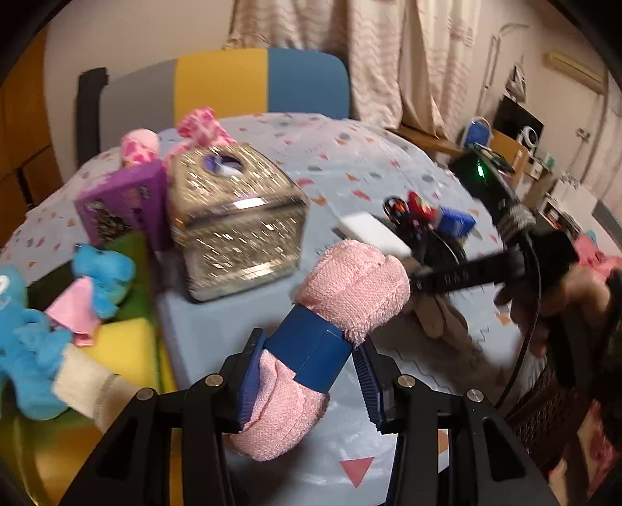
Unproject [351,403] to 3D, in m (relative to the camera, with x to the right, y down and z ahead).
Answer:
(0.034, 0.106, 0.170)

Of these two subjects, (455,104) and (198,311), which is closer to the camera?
(198,311)

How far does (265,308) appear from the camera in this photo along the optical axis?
0.23 meters

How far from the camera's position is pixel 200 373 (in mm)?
172

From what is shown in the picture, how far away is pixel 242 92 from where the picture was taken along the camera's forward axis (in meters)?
0.72

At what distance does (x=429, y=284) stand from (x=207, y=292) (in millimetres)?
193

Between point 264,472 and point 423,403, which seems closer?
point 423,403

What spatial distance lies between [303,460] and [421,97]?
1.43 m

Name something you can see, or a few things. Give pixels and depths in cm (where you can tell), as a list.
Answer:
- blue plush (101, 280)
- table (350, 164): 51.7 cm
- blue band (311, 352)
- tray (144, 259)
- pink towel roll (350, 296): 11.0 cm
- beige sock (86, 385)

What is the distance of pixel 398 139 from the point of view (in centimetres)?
76.0

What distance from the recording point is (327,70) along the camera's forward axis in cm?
76.4

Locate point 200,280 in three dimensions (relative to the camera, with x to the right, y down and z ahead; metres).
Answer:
(-0.097, 0.007, 0.198)

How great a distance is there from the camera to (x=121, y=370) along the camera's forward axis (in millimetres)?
129

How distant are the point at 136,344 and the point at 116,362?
2.5 centimetres

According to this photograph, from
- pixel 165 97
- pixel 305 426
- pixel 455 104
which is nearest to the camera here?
pixel 305 426

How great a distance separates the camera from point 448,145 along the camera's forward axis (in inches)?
37.50

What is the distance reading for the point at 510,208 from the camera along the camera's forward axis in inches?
4.57

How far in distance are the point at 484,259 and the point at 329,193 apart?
1.060ft
